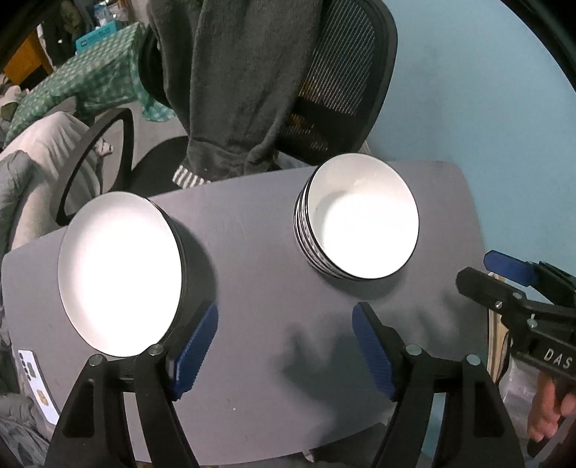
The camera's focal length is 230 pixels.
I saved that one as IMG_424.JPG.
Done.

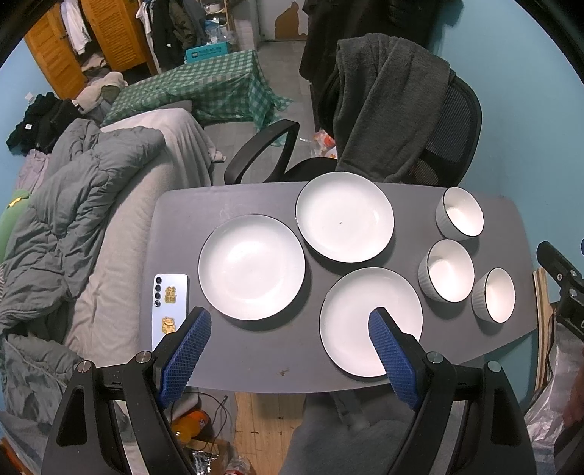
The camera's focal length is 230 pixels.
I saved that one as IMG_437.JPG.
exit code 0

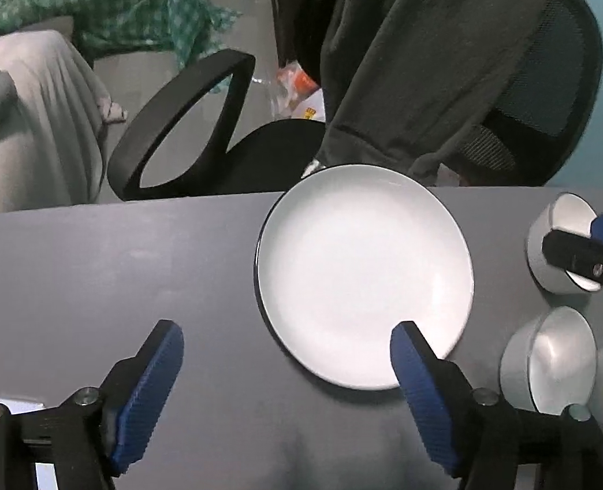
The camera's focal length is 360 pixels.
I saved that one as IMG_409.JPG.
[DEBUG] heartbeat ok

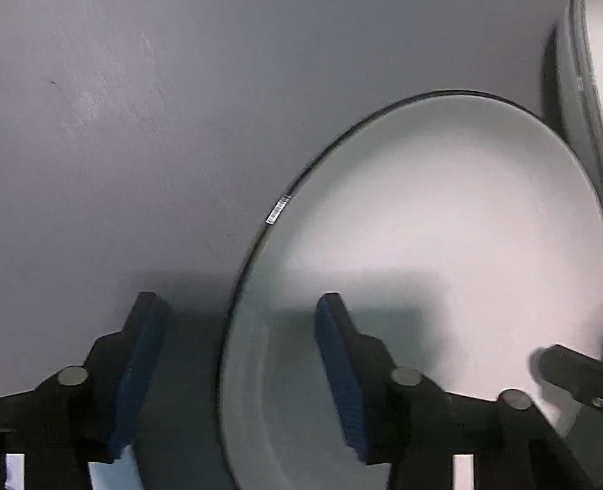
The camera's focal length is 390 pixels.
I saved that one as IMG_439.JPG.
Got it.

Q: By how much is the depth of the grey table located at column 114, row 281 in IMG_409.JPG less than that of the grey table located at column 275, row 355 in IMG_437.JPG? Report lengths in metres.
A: 0.061 m
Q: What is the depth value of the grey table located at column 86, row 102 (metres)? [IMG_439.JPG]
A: about 0.100 m
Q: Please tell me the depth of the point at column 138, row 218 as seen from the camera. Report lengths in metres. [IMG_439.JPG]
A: about 0.106 m
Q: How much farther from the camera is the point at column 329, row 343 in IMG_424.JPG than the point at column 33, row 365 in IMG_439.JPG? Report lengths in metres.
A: 0.140 m
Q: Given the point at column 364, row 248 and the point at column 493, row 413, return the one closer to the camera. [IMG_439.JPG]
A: the point at column 493, row 413
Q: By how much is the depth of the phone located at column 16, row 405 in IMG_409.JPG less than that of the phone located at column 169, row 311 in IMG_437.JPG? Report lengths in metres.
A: 0.133 m
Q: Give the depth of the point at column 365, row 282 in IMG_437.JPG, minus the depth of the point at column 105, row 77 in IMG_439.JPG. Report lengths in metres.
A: 0.242 m
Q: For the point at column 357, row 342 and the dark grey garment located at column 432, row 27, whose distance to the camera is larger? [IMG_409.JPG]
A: the dark grey garment located at column 432, row 27
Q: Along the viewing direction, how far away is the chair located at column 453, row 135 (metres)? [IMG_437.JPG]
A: about 0.421 m
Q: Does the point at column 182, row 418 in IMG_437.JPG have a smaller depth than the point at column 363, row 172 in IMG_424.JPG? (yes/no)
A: no
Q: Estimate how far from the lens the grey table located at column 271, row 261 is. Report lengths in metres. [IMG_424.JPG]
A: about 0.245 m
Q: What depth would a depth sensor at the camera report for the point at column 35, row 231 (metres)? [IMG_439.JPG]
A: about 0.097 m
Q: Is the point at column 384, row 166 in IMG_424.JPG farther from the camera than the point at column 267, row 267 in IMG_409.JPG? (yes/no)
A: no
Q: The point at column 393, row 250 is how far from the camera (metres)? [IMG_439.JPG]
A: about 0.122 m
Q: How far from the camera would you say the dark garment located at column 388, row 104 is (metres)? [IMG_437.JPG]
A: about 0.469 m
